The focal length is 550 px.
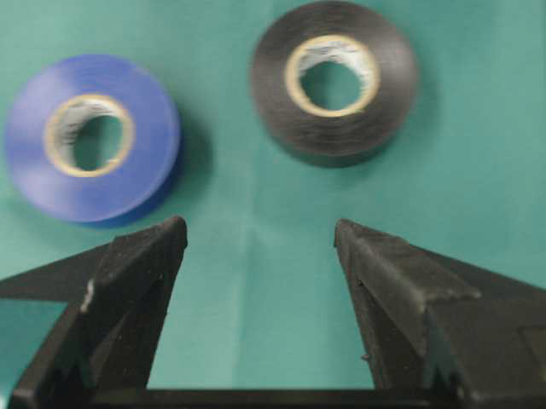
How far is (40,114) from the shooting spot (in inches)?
9.23

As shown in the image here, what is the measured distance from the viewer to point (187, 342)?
229 mm

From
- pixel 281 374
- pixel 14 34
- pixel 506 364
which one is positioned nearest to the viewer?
pixel 506 364

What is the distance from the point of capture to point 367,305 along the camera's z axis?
0.130m

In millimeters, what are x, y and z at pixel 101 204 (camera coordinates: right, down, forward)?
(-68, -3, 224)

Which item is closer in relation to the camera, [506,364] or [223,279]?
[506,364]

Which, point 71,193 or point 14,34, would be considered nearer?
point 71,193

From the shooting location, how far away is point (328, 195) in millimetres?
239

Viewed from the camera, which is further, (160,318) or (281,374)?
(281,374)

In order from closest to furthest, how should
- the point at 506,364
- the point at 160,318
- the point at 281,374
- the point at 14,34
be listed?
1. the point at 506,364
2. the point at 160,318
3. the point at 281,374
4. the point at 14,34

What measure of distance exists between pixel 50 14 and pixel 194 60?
0.247ft

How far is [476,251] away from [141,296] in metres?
0.158

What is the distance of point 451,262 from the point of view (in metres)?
0.109

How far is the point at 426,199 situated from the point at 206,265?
97 millimetres

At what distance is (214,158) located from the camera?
0.805 ft

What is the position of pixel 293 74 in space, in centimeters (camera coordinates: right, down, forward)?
(1.0, -5.8, 23.2)

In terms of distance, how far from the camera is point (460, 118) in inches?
9.52

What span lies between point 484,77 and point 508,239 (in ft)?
0.239

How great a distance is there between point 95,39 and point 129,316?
17.8 centimetres

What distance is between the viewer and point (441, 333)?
84 mm

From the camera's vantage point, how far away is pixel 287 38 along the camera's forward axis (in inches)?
9.23

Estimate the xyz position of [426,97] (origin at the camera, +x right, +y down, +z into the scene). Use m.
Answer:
(0.069, -0.051, 0.245)

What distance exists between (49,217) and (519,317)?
20.9 cm
